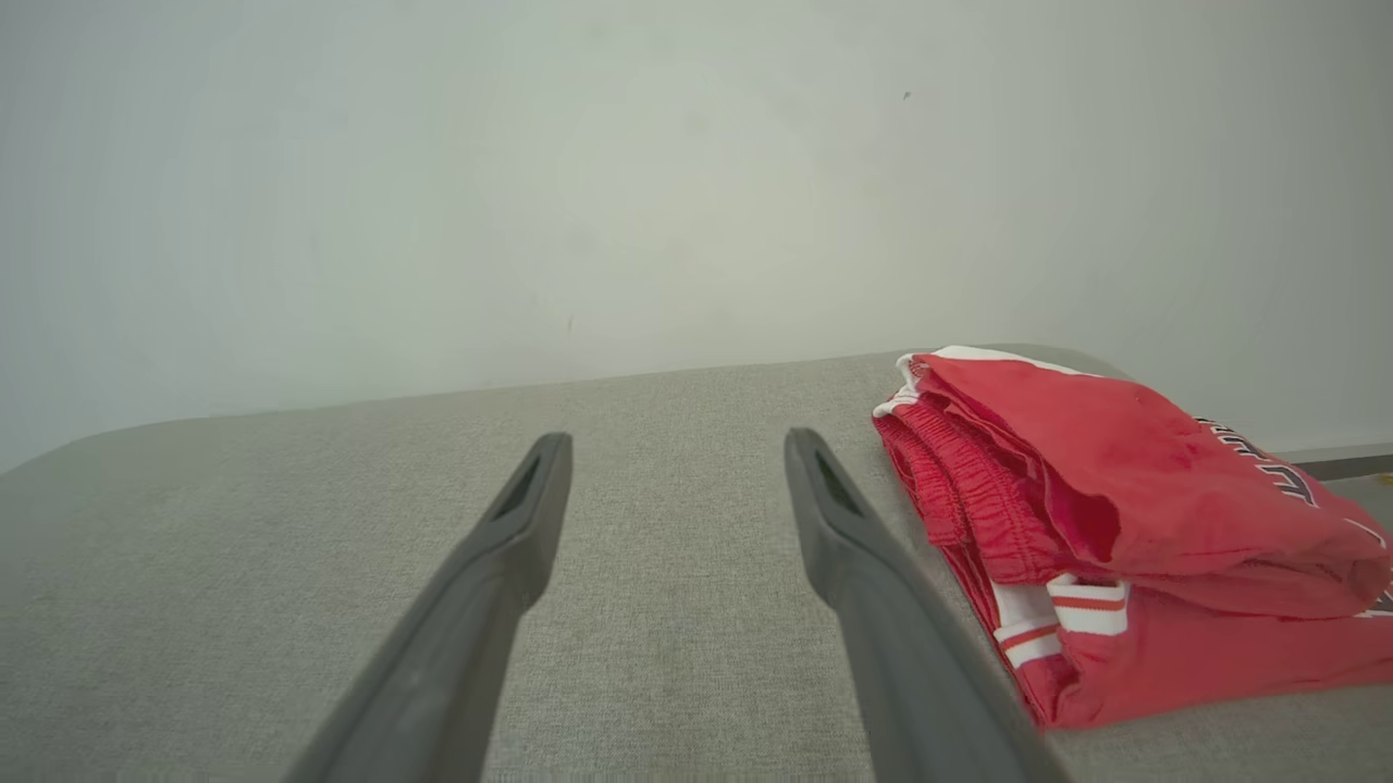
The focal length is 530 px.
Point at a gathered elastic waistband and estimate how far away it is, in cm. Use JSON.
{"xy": [970, 489], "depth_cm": 22.1}
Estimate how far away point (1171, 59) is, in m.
0.51
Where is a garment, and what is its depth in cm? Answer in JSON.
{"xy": [1143, 510], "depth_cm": 17.6}
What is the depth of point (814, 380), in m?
0.43
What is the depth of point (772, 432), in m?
0.36
